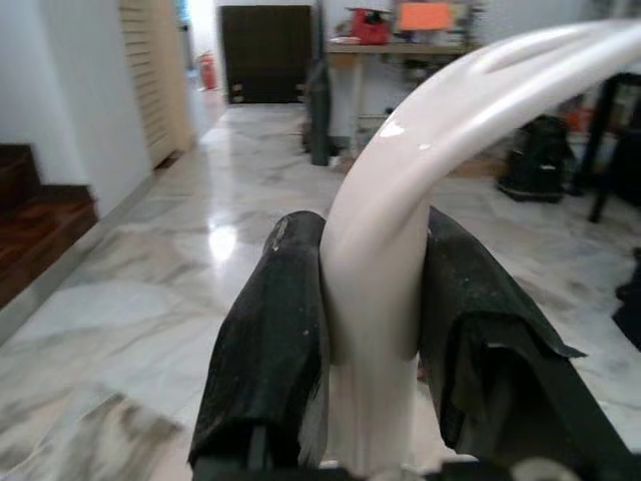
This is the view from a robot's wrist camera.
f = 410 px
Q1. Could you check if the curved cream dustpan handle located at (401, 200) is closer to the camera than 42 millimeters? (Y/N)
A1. N

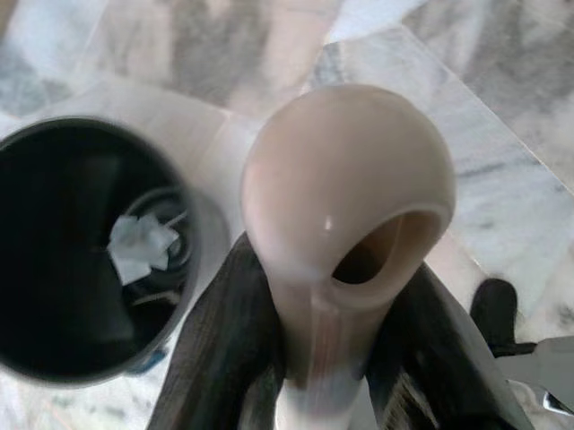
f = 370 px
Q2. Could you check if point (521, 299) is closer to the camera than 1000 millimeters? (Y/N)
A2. Y

